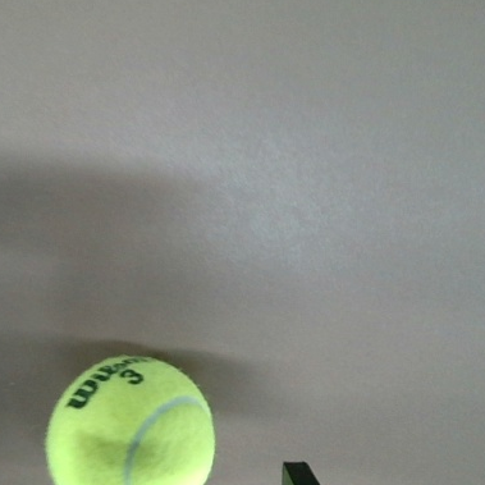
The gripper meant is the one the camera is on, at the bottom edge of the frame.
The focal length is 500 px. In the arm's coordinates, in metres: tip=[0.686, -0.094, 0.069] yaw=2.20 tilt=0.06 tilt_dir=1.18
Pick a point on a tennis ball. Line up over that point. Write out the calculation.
Tennis ball: pixel (131, 431)
Spot straight below the gripper: (137, 457)
Gap right in the picture ≈ -0.002 m
Gap up in the picture ≈ 0.008 m
Picture right, in the arm's axes = (cos(yaw), sin(yaw)) = (cos(2.20), sin(2.20)) = (-0.589, 0.808)
Picture up, in the arm's axes = (-sin(yaw), cos(yaw)) = (-0.808, -0.589)
Move = gap right × picture right + gap up × picture up = -0.002 × (-0.589, 0.808) + 0.008 × (-0.808, -0.589) = (-0.005, -0.006) m
Target = tip + move = (0.686, -0.094) + (-0.005, -0.006) = (0.681, -0.100) m
Length of the move = √((-0.005)² + (-0.006)²) = 0.008 m
Lined up to begin with (within 0.02 m)? 0.008 < 0.02, so yes
